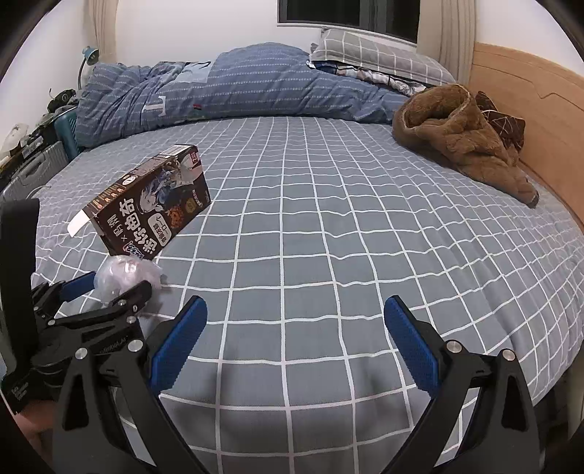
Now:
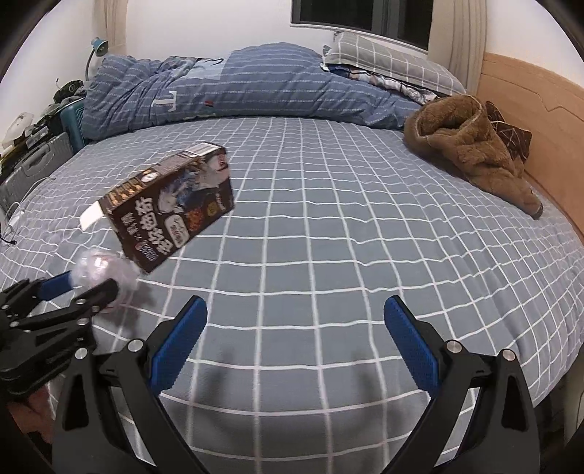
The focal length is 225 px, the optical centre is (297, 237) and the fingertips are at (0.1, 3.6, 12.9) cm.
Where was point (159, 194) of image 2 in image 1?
[140, 195]
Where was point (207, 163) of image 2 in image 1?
[180, 162]
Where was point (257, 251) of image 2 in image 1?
[231, 247]
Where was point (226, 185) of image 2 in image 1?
[200, 181]
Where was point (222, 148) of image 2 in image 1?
[193, 147]
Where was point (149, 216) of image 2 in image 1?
[132, 216]
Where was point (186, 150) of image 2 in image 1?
[164, 152]
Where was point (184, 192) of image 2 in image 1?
[163, 190]
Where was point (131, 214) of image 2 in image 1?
[116, 216]
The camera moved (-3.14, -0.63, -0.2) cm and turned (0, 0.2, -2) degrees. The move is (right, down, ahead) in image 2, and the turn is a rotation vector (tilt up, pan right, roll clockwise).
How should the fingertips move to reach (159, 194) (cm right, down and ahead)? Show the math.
In image 1: (140, 195)
Lens distortion: too large to triangulate
Depth ≈ 19.0 cm
Right of the camera ≈ -13.8 cm
Down from the camera ≈ -4.3 cm
Offset = (right, down, depth) - fingertips = (-13.8, -4.3, 19.0) - (0.1, 3.6, 12.9) = (-13.9, -7.9, 6.1) cm
Would the fingertips close on that exact spot? no
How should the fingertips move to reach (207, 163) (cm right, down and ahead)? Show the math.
In image 1: (180, 162)
Lens distortion: too large to triangulate
Depth ≈ 23.4 cm
Right of the camera ≈ -10.4 cm
Down from the camera ≈ -8.5 cm
Offset = (right, down, depth) - fingertips = (-10.4, -8.5, 23.4) - (0.1, 3.6, 12.9) = (-10.5, -12.1, 10.5) cm
Would the fingertips close on that exact spot? no
